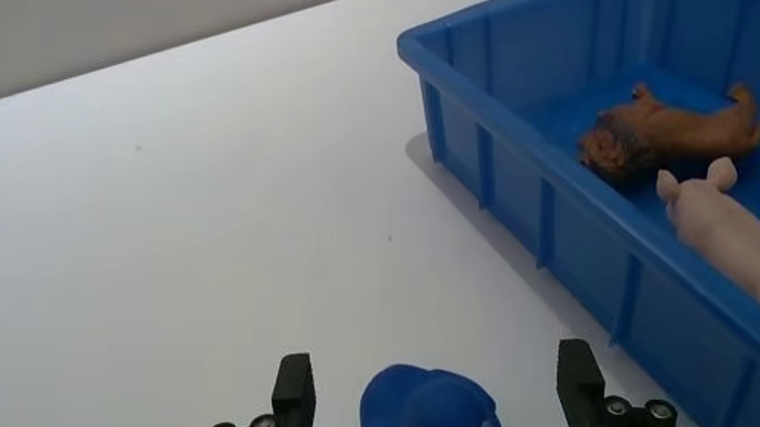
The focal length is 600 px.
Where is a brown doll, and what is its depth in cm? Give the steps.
Location: (669, 133)
Edge pixels: (579, 144), (755, 108)
Span in pixels = sqrt((755 - 579)^2 + (144 - 108)^2) = 180 px
True span ≈ 8.5 cm
Distance = focal length * true span / span in pixels = 600 * 8.5 / 180 = 28.3 cm
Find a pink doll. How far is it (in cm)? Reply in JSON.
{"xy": [757, 264], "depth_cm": 18.9}
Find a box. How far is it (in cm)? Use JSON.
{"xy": [522, 38], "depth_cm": 32.0}
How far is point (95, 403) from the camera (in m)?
0.22
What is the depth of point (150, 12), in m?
0.47
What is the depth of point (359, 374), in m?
0.23
